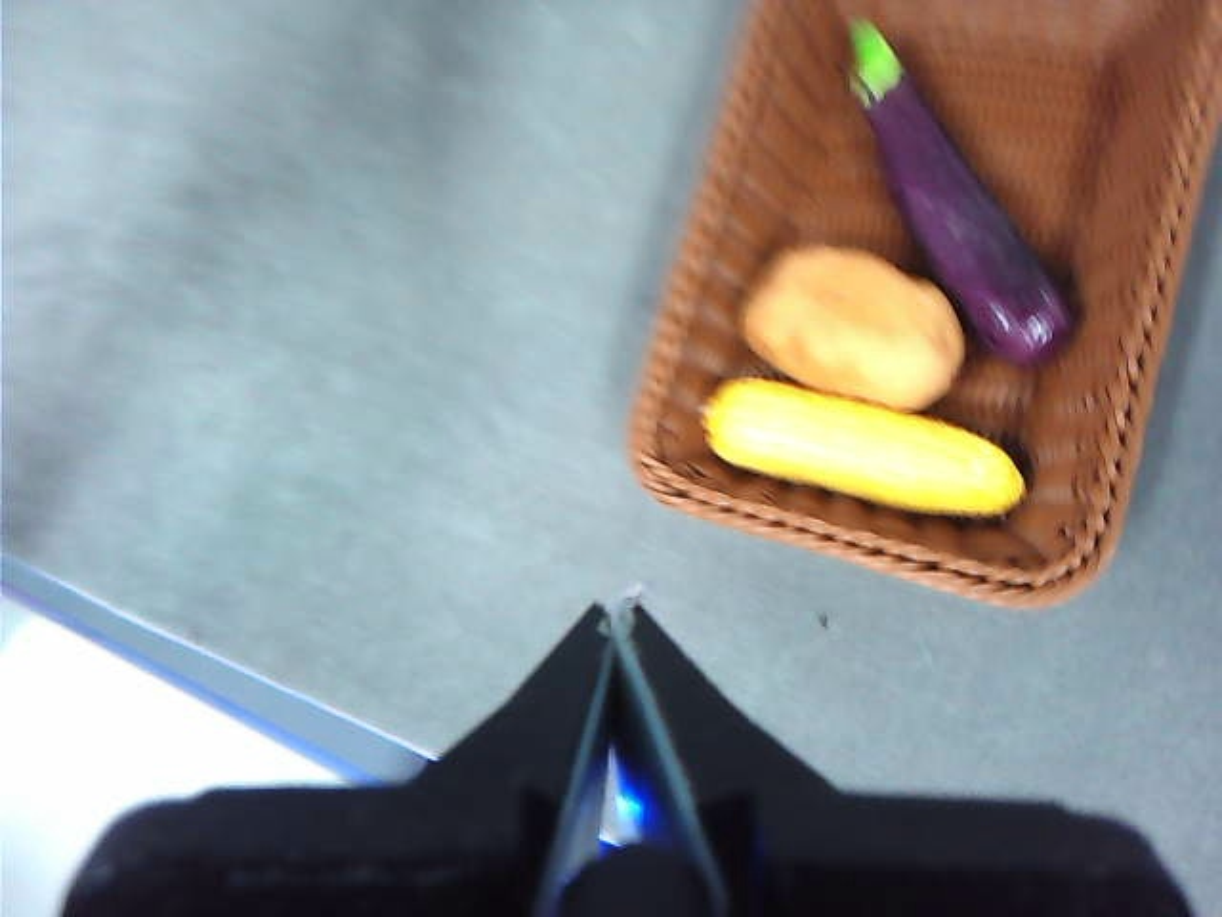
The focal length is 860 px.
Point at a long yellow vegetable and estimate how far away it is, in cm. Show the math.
Position in the image: (863, 449)
Opposite edges: (707, 412), (1023, 489)
Span in pixels = √((1023 - 707)² + (489 - 412)²) = 325 px
Real span ≈ 13.4 cm
Distance from the camera = focal length × real span / span in pixels = 860 × 13.4 / 325 = 35.5 cm
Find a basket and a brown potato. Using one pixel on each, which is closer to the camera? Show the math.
Basket: pixel (1079, 106), depth ≈ 41.6 cm
Brown potato: pixel (850, 325), depth ≈ 35.4 cm
Comparison: 35.4 < 41.6
Closer to the camera: brown potato
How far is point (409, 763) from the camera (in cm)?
43.8
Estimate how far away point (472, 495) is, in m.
0.459
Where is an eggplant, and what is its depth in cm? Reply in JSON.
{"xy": [986, 268], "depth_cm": 36.3}
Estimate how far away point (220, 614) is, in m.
0.484
